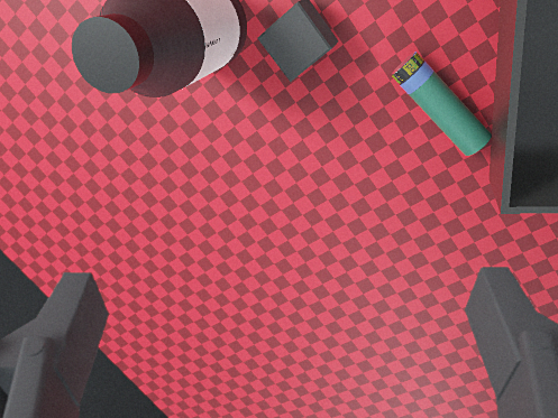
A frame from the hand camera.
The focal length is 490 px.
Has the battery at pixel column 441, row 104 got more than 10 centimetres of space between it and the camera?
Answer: Yep.
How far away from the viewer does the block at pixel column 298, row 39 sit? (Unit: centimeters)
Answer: 26.4 centimetres.
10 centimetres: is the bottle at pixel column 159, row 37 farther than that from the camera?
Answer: Yep.
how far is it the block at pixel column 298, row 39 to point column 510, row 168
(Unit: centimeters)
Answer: 12.9 centimetres.
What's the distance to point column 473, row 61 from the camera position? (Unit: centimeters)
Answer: 27.4 centimetres.
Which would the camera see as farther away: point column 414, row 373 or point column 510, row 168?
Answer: Point column 414, row 373.
